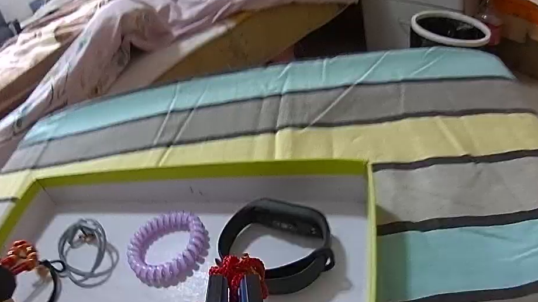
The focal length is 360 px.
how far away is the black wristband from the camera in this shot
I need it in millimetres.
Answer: About 208mm
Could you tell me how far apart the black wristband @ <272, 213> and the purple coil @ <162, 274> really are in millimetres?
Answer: About 75mm
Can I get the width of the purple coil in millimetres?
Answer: About 54mm
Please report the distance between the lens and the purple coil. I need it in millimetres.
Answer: About 211mm
